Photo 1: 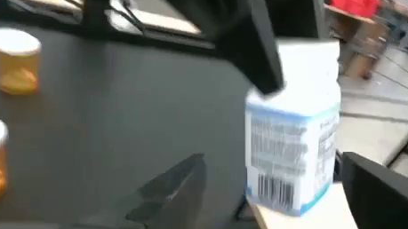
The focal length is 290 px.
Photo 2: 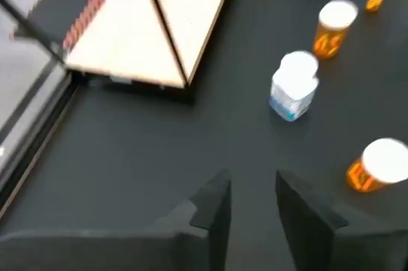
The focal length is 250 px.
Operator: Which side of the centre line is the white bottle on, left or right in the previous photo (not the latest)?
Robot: Right.
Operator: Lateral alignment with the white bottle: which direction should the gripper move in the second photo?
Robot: Right.
